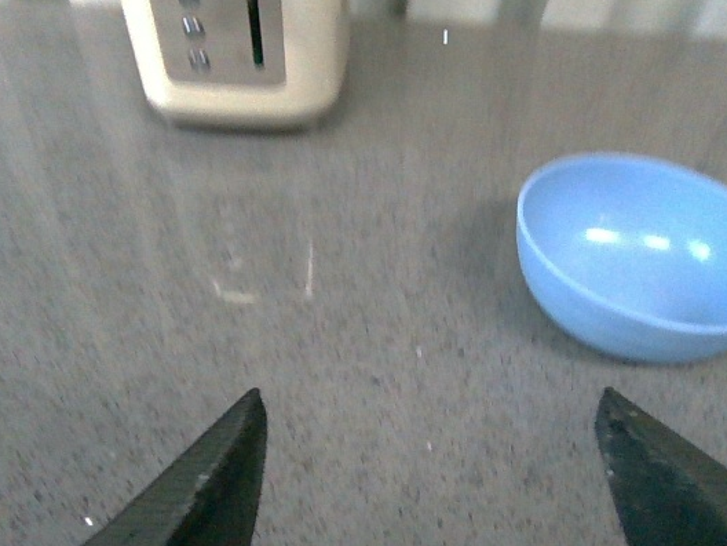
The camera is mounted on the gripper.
Are my fingertips within 570 mm of the blue bowl near (x=654, y=264)? Format: JSON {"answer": true}
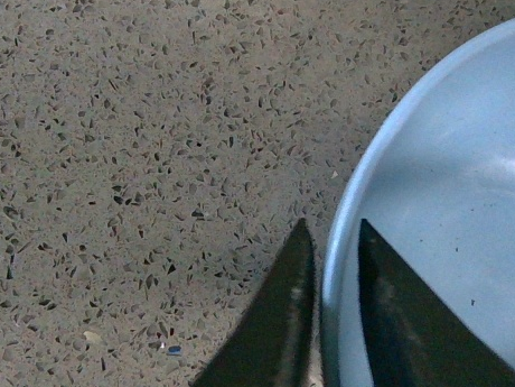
Are my fingertips within 30 mm of the blue bowl near (x=502, y=177)? Format: JSON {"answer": false}
